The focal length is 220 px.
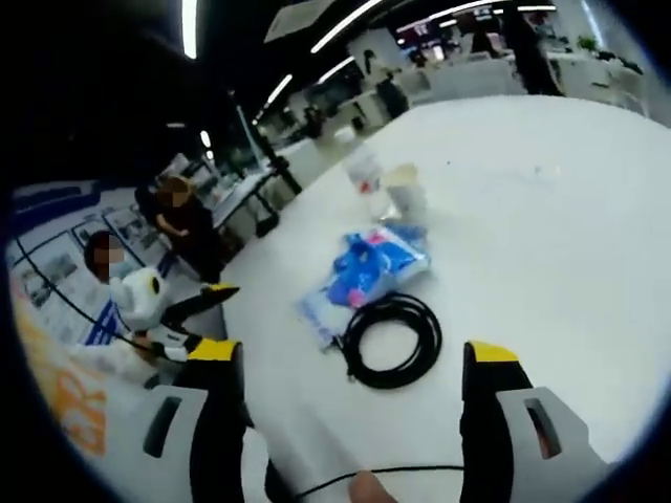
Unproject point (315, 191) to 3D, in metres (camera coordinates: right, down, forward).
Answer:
(-0.107, -0.182, 0.726)

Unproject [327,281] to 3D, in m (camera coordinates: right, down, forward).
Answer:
(-0.031, 0.057, 0.351)

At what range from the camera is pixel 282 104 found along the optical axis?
422.9 centimetres

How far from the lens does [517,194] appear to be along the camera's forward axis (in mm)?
267

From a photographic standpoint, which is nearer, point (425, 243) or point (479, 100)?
point (425, 243)

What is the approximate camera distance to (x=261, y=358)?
12.31 inches

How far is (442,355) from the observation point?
7.46 inches

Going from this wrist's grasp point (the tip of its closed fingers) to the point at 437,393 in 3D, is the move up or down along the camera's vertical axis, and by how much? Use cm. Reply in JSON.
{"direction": "down", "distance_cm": 8.5}

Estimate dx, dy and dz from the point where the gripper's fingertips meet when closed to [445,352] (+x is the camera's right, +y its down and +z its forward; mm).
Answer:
(88, 53, 63)

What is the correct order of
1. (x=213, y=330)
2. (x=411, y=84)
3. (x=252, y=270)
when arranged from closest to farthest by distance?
(x=213, y=330) → (x=252, y=270) → (x=411, y=84)

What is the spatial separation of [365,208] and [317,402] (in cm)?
38.0

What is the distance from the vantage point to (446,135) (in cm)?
53.3

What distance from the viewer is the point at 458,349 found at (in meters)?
0.18

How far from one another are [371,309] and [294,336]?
5.52 inches

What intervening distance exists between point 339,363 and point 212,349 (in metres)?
0.20

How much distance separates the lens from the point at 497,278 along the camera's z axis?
0.21 m

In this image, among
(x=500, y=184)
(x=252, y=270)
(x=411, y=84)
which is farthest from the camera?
(x=411, y=84)

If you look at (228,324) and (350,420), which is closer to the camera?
(350,420)

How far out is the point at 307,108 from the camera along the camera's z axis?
14.151 ft

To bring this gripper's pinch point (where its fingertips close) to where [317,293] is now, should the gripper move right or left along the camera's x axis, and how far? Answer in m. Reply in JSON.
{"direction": "left", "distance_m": 0.057}

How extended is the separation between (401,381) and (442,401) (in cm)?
4.8

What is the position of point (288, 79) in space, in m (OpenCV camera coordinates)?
(-1.315, -3.761, 3.869)

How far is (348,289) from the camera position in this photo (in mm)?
290

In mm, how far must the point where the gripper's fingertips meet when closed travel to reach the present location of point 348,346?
125

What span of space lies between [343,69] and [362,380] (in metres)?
5.26

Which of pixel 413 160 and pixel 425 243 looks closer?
pixel 425 243
